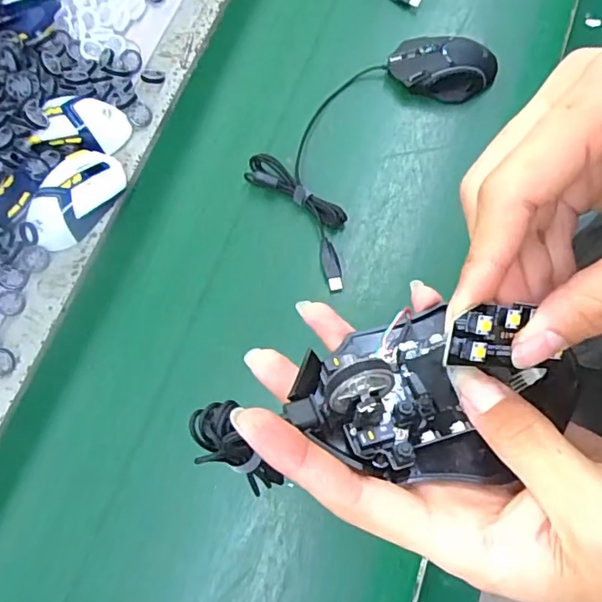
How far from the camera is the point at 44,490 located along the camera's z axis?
0.490 m

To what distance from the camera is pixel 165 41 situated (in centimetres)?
64.0

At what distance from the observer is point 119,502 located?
491 mm

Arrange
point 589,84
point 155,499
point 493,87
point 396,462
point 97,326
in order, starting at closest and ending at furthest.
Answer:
point 589,84, point 396,462, point 155,499, point 97,326, point 493,87

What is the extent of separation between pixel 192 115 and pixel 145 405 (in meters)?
0.319

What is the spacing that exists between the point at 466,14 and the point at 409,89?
0.129m

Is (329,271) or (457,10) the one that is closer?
(329,271)

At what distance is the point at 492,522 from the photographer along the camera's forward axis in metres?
0.174

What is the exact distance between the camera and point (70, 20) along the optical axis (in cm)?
63.4

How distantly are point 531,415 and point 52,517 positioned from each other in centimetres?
45.2

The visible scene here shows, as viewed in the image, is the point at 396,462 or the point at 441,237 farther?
the point at 441,237

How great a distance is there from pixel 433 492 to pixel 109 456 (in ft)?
1.295

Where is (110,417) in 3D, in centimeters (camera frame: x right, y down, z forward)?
(-18.0, 11.0, 51.4)

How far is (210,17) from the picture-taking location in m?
0.651

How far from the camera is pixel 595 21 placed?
0.641m

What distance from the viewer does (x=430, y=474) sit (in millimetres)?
191

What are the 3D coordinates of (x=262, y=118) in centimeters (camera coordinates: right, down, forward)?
(-4.4, -20.6, 61.3)

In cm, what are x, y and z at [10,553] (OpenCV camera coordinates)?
(-25.3, 22.0, 47.2)

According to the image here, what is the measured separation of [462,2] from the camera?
64.9 centimetres

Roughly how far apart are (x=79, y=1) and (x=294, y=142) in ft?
1.032

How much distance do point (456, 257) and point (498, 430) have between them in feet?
1.197

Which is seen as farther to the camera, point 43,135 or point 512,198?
point 43,135

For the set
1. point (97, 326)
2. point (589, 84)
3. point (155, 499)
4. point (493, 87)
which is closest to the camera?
point (589, 84)
